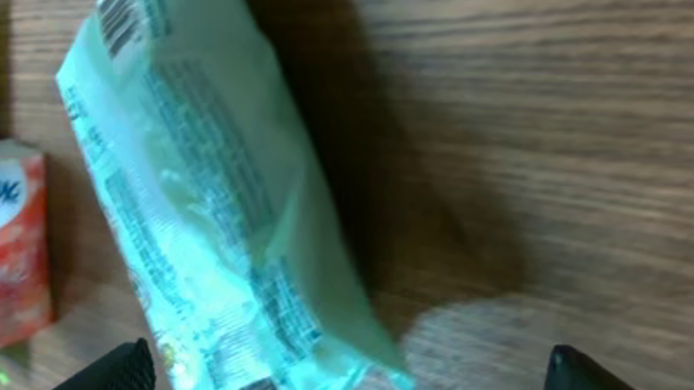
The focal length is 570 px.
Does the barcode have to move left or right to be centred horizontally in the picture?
Right
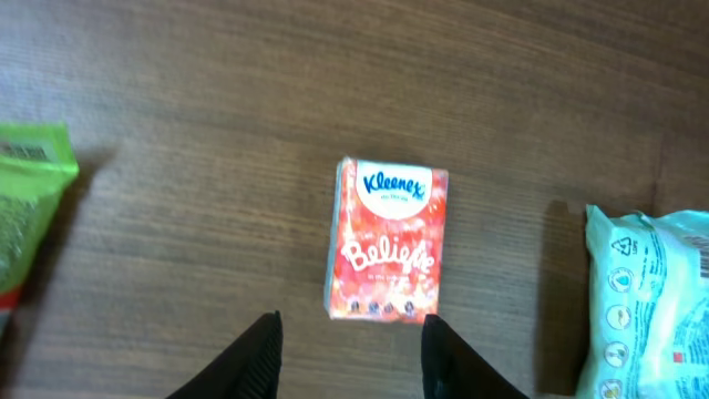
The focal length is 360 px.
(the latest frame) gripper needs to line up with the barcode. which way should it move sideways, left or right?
Right
